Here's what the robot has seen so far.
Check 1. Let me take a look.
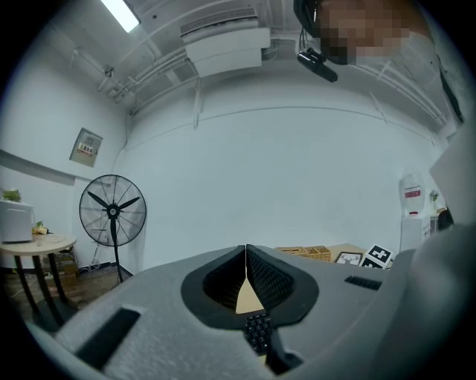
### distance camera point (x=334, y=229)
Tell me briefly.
Looks like 721 mm.

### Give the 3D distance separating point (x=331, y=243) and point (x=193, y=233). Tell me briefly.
1170 mm or so.

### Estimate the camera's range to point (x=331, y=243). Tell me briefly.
The depth is 704 mm.

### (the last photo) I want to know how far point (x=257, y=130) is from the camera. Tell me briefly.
979 mm or so.

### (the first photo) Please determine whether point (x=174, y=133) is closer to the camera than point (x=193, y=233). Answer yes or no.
No.

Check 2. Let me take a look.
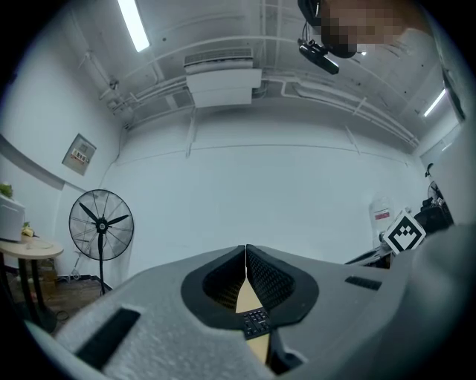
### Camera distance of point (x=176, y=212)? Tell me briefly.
I'd estimate 1058 mm.

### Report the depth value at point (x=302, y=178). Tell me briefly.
Around 1136 mm.

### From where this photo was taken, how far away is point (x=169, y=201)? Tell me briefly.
I'd estimate 1097 mm.

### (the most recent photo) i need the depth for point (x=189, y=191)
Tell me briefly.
The camera is 1132 mm from point (x=189, y=191).

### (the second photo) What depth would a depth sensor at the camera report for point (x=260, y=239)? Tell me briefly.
It's roughly 948 mm from the lens.

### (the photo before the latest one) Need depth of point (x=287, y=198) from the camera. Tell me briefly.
It's roughly 833 mm from the lens.

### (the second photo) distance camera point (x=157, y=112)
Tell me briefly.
That's 1588 mm.

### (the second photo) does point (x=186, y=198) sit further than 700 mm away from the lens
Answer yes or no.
Yes.

